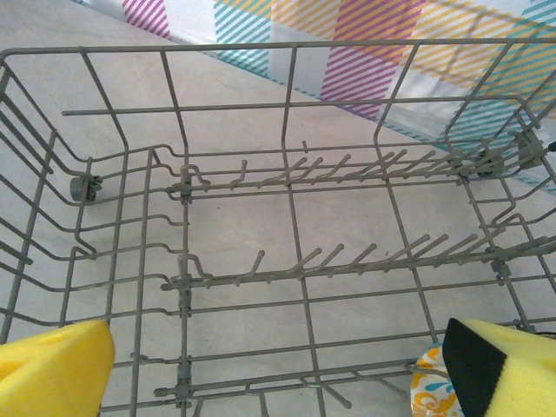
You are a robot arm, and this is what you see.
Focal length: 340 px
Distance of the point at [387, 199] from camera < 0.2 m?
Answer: no
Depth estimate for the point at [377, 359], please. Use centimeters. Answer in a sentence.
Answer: The distance from the camera to the point at [377, 359] is 32.2 cm.
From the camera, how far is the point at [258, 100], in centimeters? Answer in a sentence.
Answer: From the viewpoint of this photo, the point at [258, 100] is 48.0 cm away.
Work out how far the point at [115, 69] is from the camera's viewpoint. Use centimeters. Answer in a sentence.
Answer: In camera coordinates, the point at [115, 69] has a depth of 49.7 cm.
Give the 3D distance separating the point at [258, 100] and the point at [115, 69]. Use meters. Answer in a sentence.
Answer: Measured point to point, the point at [258, 100] and the point at [115, 69] are 0.218 m apart.
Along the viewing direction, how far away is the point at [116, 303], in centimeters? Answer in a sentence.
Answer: Looking through the camera, the point at [116, 303] is about 33.2 cm away.
